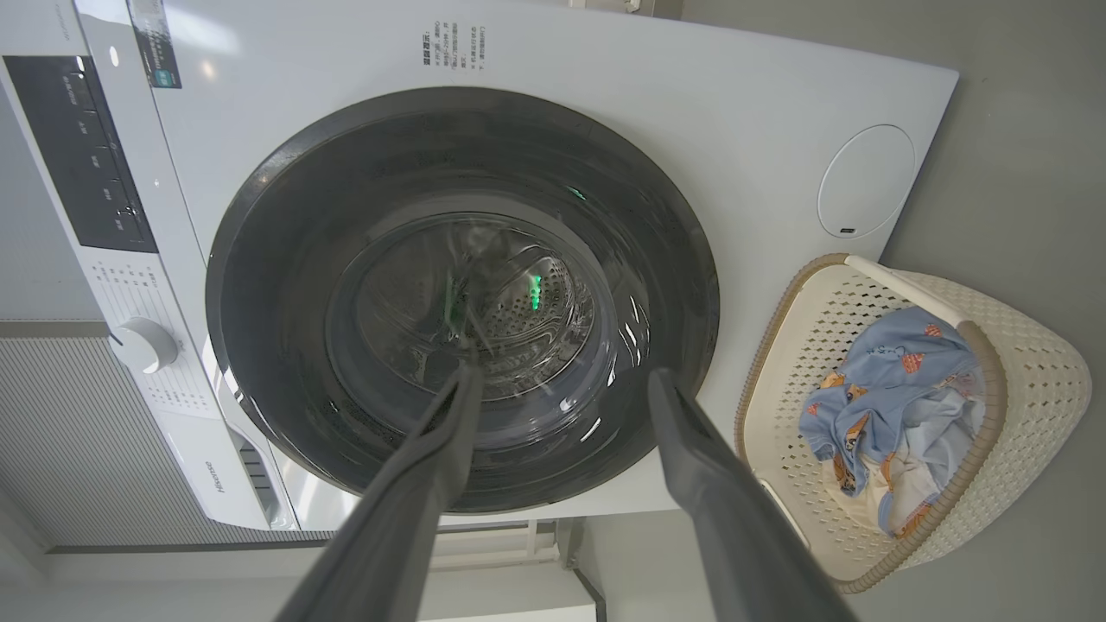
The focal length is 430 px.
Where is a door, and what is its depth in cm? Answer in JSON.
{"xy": [258, 258], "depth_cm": 32.6}
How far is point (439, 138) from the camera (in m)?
0.30
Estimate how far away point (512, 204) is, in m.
0.35
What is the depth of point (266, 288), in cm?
34.6
